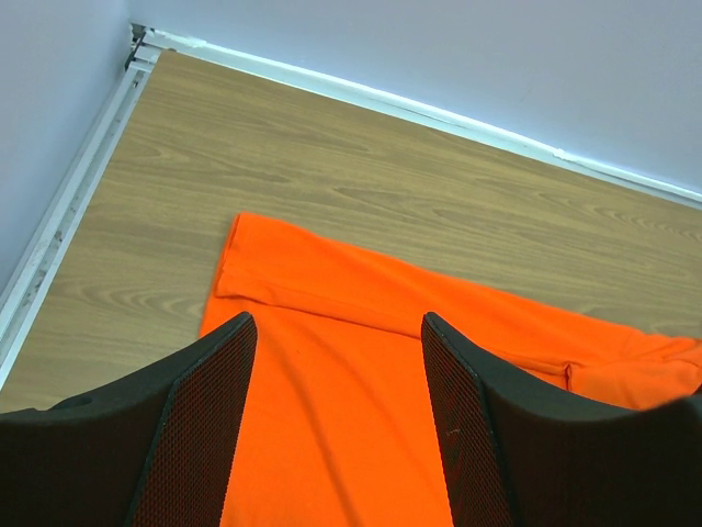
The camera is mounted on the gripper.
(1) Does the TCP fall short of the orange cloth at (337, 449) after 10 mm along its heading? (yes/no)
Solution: yes
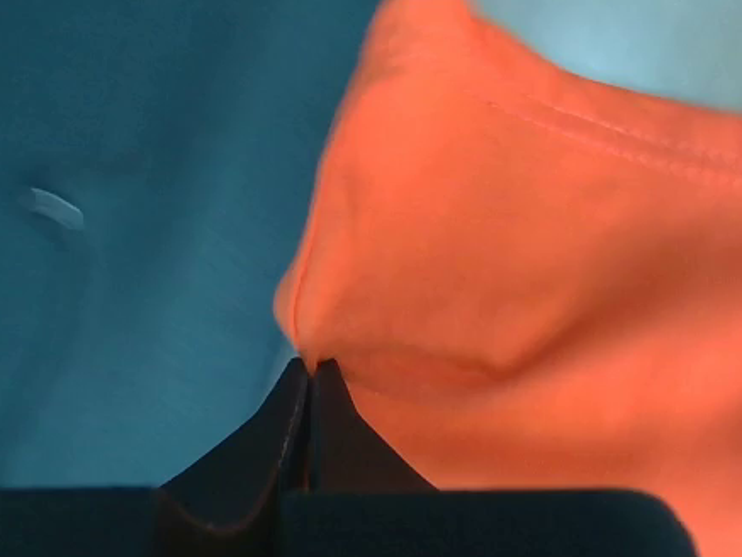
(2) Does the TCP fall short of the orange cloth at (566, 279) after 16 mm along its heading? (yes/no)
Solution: yes
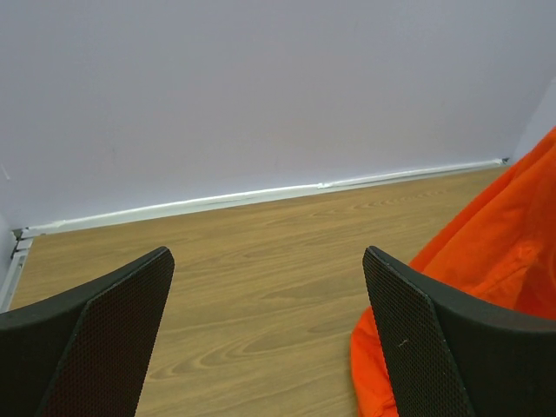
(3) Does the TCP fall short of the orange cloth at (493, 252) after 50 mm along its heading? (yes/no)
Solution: yes
